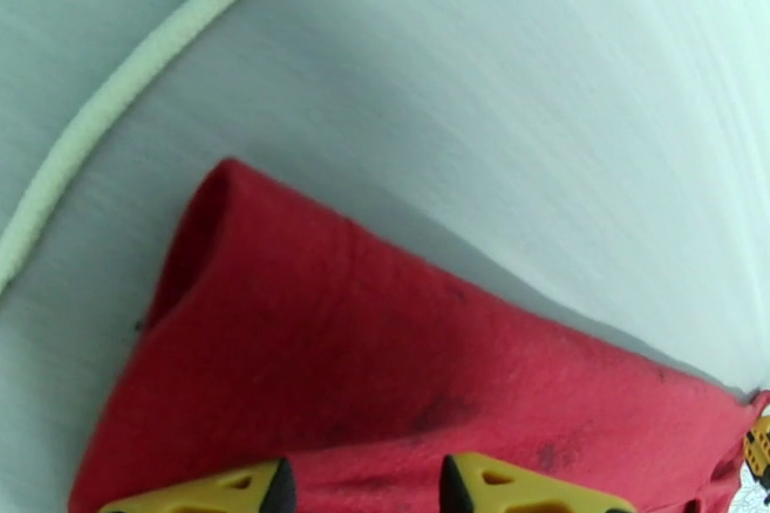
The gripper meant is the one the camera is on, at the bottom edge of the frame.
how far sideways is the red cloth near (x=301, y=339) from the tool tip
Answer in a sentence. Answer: It's 1.1cm left.
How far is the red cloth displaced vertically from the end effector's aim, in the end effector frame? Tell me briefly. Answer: Just 2.8cm up.
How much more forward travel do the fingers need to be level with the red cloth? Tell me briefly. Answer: Still 1.3cm.
